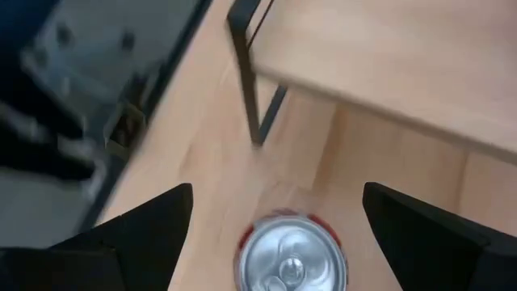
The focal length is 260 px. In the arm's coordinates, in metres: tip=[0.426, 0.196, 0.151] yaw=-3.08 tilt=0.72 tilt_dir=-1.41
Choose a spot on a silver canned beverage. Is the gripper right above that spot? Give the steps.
Silver canned beverage: at (289, 255)
Where the gripper would land: (280, 221)
Error right in the image ≈ 0.004 m
Error up in the image ≈ -0.026 m
Image right, in the arm's axes = (cos(yaw), sin(yaw)) = (cos(-3.08), sin(-3.08)) = (-0.998, -0.062)
Image up, in the arm's axes = (-sin(yaw), cos(yaw)) = (0.062, -0.998)
Move = error right * image right + error up * image up = 0.004 * (-0.998, -0.062) + (-0.026) * (0.062, -0.998) = (-0.006, 0.026) m
Target = tip + move = (0.426, 0.196) + (-0.006, 0.026) = (0.420, 0.222) m
Distance to move = sqrt((-0.006)^2 + 0.026^2) = 0.027 m
Lined up (within 0.02 m)? 0.027 >= 0.02, so no
